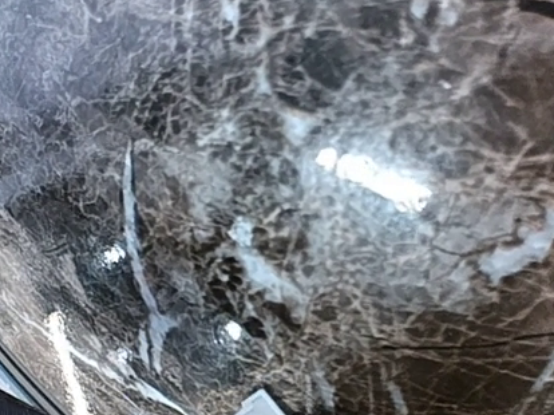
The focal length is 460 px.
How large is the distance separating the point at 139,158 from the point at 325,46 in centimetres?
4.9

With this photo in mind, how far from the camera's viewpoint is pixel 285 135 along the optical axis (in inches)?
2.77

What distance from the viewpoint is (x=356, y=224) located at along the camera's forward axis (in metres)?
0.070

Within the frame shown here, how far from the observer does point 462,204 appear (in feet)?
0.194

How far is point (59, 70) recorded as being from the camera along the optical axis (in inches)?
3.81

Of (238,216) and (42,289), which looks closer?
(238,216)

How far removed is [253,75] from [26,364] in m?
0.238

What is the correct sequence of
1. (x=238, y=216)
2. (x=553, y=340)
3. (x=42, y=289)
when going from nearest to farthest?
(x=553, y=340) < (x=238, y=216) < (x=42, y=289)

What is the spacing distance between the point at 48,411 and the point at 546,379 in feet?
0.931

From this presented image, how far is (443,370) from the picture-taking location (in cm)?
7.2

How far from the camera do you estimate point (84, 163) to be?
105 millimetres

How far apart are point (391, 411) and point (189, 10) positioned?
8.3 centimetres

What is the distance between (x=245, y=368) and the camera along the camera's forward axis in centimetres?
10.2

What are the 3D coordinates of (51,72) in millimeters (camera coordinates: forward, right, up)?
(99, -55, 32)

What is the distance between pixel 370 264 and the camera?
0.072m

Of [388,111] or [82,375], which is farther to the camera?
[82,375]

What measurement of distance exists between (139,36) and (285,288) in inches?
2.13

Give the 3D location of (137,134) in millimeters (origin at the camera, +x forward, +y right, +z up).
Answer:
(90, -28, 15)

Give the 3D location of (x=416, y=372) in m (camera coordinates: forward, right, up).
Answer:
(0.075, 0.025, -0.030)

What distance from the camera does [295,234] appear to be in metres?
0.077

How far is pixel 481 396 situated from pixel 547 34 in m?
0.060

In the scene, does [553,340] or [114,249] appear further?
[114,249]

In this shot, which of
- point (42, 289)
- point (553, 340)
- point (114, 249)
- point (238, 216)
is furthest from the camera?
point (42, 289)
